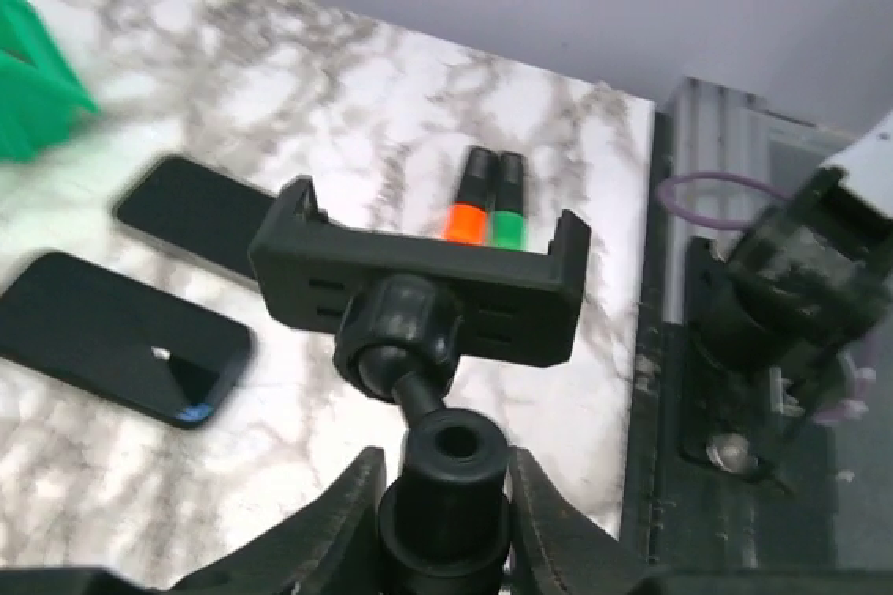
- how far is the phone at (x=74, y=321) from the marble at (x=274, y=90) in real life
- 25.8 centimeters
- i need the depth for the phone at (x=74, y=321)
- 36.7 centimeters
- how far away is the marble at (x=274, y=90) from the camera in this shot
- 50.5 centimeters
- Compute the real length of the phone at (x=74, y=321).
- 15.1 centimeters
